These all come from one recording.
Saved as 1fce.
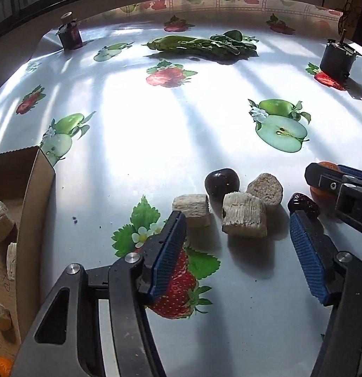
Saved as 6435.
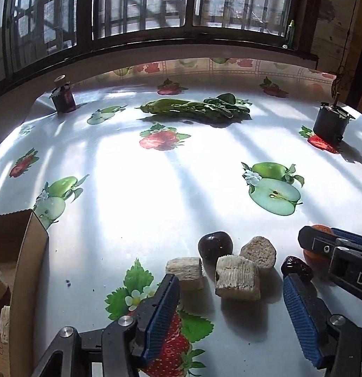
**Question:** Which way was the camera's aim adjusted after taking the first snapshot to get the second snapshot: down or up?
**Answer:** Up.

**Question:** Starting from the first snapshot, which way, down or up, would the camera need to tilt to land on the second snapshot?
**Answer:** Up.

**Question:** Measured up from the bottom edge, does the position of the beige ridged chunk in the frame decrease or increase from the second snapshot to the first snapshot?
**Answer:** Increase.

